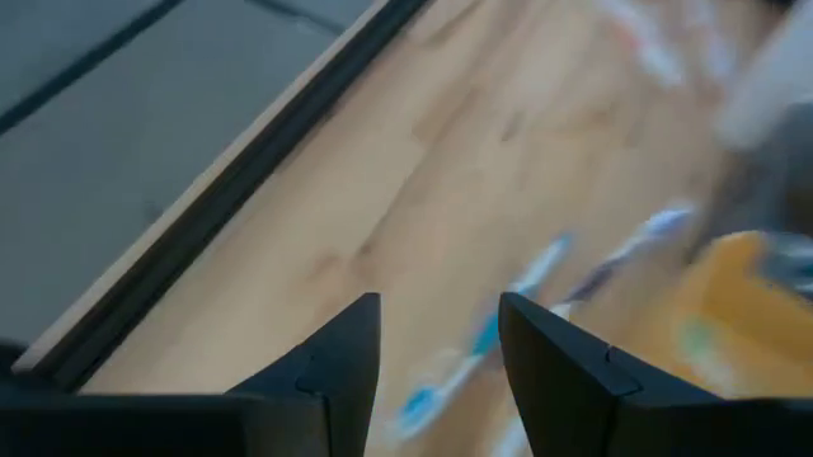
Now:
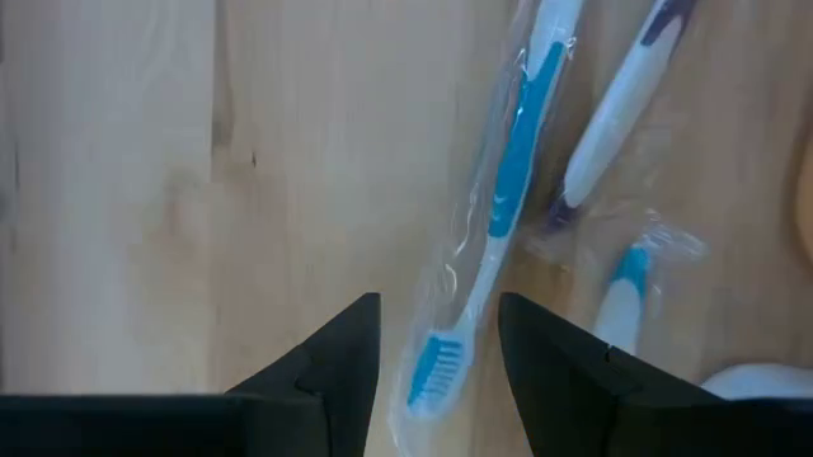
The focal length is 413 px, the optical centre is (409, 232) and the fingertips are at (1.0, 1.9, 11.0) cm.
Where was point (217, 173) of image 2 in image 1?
[355, 267]
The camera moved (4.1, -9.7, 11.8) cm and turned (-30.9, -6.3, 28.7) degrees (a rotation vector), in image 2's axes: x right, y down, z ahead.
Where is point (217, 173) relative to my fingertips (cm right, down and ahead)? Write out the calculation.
Match in image 1: (355, 267)
Lens distortion: small
Without the rotation = (355, 267) rotated by (30.9, 6.3, -28.7) degrees = (363, 54)
Shift in x = 363 − 217 = 146 px
Pixels from centre = 363 − 409 = -46 px
Depth = (focal length × move right − pixels from centre × move ahead) ÷ shift = (413 × 4.1 − (-46) × 11.8) ÷ 146 = (1693.3 − (-542.8)) ÷ 146 = 2236.1 ÷ 146 = 15.3 cm
Right of the camera = (x − centre x) × depth ÷ focal length = (217 − 409) × 15.3 ÷ 413 = -7.1 cm
Down from the camera = (y − centre y) × depth ÷ focal length = (173 − 232) × 15.3 ÷ 413 = -2.2 cm
Offset = (right, down, depth) − fingertips = (-7.1, -2.2, 15.3) − (1.0, 1.9, 11.0) = (-8.1, -4.1, 4.3) cm
Between the fingers? no
